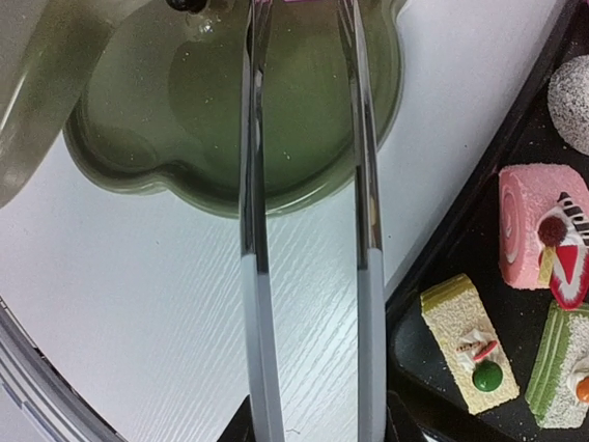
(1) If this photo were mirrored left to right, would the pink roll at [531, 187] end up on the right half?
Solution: No
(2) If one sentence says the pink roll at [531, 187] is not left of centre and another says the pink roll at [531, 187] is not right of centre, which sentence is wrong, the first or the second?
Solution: The second
